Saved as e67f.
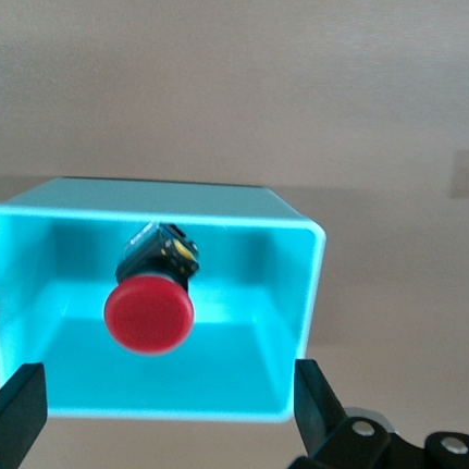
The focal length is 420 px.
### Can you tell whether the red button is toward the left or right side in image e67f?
Left

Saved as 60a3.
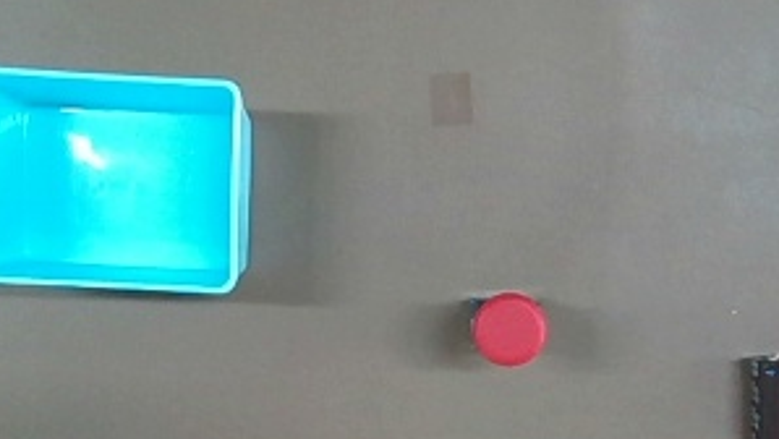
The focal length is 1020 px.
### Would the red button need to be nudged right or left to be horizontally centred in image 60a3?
Left

